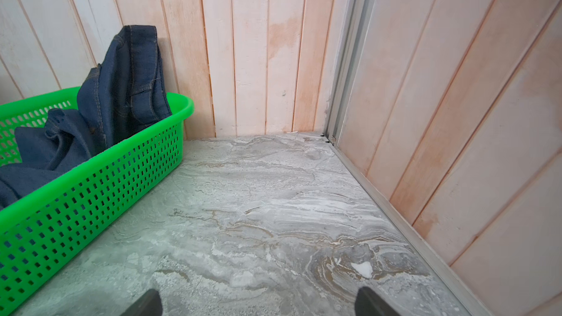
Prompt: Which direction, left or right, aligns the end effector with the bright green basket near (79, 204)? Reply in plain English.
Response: Left for the bright green basket near (79, 204).

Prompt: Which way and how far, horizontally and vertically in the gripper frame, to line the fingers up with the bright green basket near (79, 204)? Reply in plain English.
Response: The gripper should go 18.0 cm to the left and 3.0 cm down.

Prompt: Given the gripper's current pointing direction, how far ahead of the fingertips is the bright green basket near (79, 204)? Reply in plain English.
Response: About 12.2 cm, forward only.

